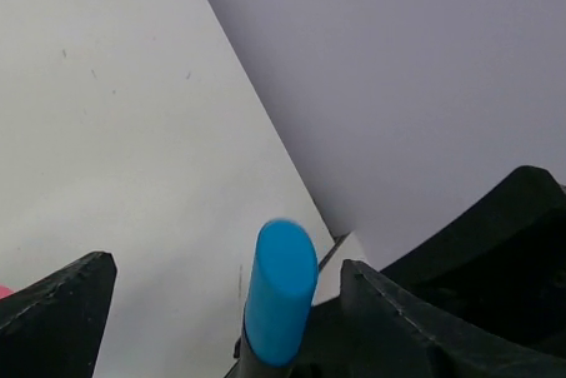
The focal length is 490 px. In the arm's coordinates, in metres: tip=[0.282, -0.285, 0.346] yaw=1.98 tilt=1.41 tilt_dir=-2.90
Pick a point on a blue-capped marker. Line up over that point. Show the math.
Blue-capped marker: pixel (284, 279)
Spot straight below the gripper: (223, 267)
Error right in the picture ≈ -0.006 m, after correcting for the viewing angle (in raw pixels, the point is right of the landing spot)
Error up in the picture ≈ -0.012 m
Picture right, in the arm's axes = (cos(yaw), sin(yaw)) = (cos(1.98), sin(1.98)) = (-0.398, 0.917)
Picture up, in the arm's axes = (-sin(yaw), cos(yaw)) = (-0.917, -0.398)
Move = error right × picture right + error up × picture up = -0.006 × (-0.398, 0.917) + (-0.012) × (-0.917, -0.398) = (0.013, -0.001) m
Target = tip + move = (0.282, -0.285) + (0.013, -0.001) = (0.295, -0.286) m
Distance to move = √(0.013² + (-0.001)²) = 0.013 m
Lined up already (within 0.02 m)? 0.013 < 0.02, so yes
